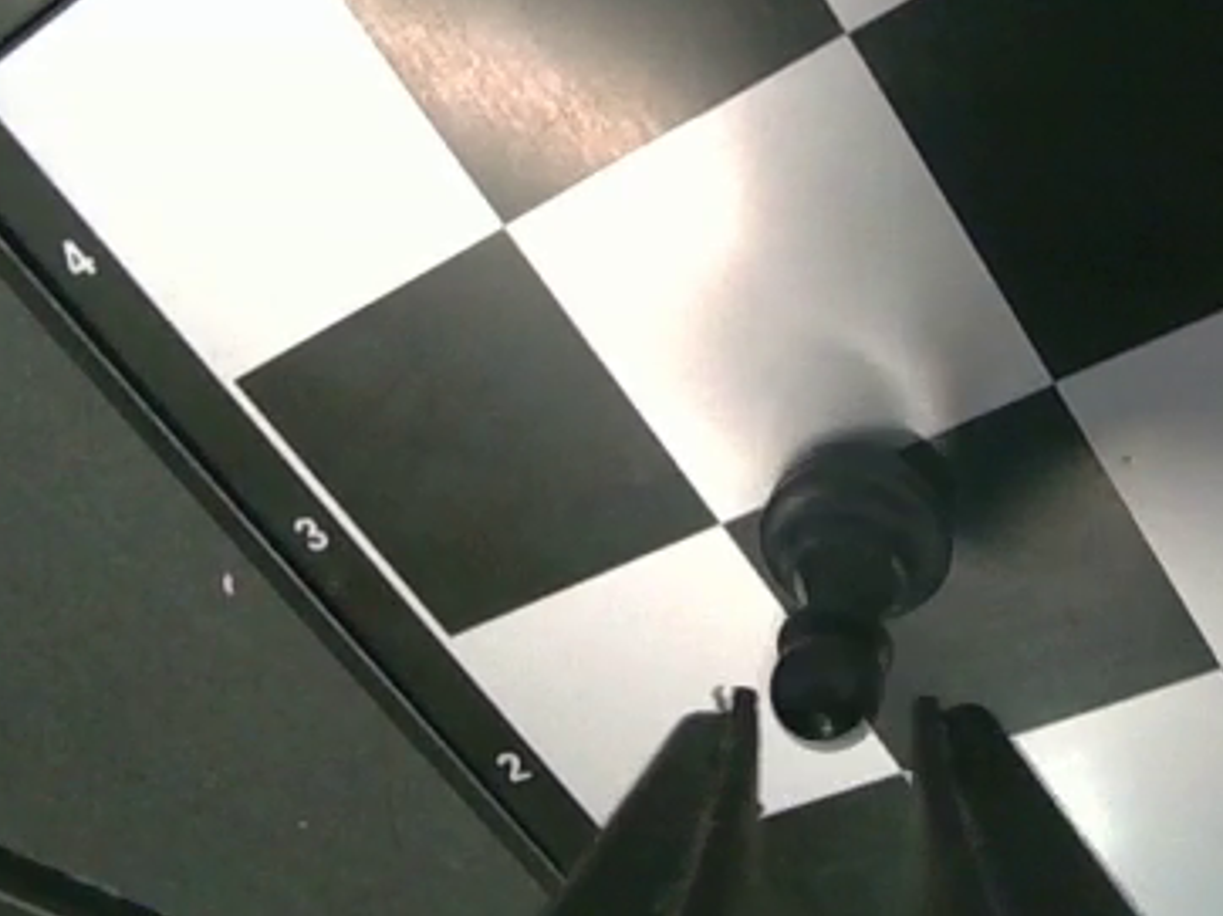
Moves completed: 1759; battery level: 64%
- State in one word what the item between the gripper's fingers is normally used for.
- Chess
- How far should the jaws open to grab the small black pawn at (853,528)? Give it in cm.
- Maybe 1.4 cm.
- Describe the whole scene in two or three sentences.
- A black chess pawn stands on a dark square of a glossy checkered board, seen from above. Two dark gripper fingers reach in from the bottom edge, on either side of the pawn's head. The board's dark border on the left carries the white numbers 4, 3 and 2.
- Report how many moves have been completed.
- 1759 moves have been completed.
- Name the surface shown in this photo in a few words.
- A black and white checkered board
